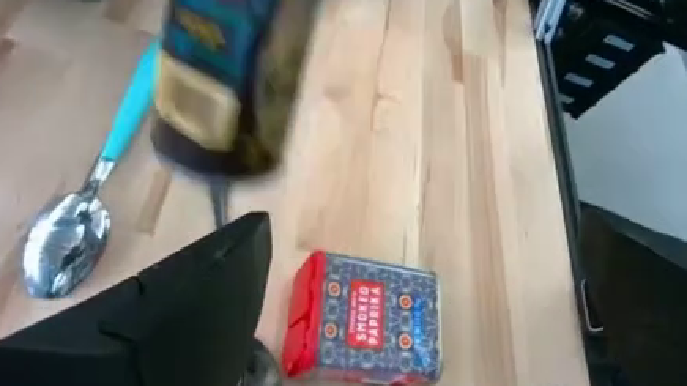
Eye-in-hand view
the blurred jar horizontal side vs hand - Left
distance, fingertips to the red tin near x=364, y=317 - 19.4 cm
the teal-handled spoon lateral offset from jaws - 18.2 cm to the left
the teal-handled spoon forward offset from the jaw tips along the approach axis - 17.7 cm
viewer distance to the blurred jar - 14.6 cm
